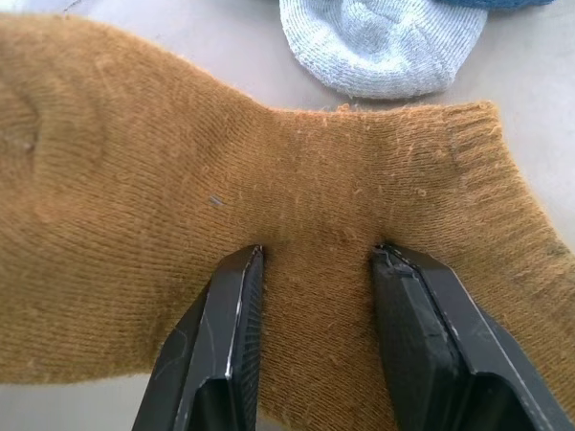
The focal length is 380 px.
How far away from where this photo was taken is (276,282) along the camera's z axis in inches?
3.70

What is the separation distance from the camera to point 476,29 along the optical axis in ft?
0.436

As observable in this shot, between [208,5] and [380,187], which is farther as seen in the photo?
[208,5]

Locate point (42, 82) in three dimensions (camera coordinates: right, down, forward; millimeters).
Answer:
(-48, -26, 73)

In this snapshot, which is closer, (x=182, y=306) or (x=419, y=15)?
(x=182, y=306)

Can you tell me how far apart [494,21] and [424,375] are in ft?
0.440

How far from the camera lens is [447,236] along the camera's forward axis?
9.3cm

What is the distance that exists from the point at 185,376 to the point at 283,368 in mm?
34

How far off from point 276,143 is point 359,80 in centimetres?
4.5

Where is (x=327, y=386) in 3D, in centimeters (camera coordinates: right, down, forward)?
(0.9, 3.9, 8.5)

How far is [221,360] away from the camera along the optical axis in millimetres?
60

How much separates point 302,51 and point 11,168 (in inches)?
3.87

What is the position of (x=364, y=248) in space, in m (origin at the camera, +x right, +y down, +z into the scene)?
(0.019, 0.008, 0.096)

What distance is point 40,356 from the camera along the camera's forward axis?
0.230 ft

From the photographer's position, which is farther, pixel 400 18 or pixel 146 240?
pixel 400 18

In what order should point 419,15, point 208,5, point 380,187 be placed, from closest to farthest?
point 380,187
point 419,15
point 208,5

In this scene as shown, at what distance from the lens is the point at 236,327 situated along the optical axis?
65 millimetres

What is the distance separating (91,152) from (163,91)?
0.021 meters

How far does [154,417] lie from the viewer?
54 millimetres

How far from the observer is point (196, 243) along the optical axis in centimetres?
8.8

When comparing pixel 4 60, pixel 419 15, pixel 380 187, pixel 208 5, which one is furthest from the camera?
pixel 208 5

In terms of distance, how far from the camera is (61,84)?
0.242 ft

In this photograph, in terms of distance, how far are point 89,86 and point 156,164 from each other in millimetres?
20
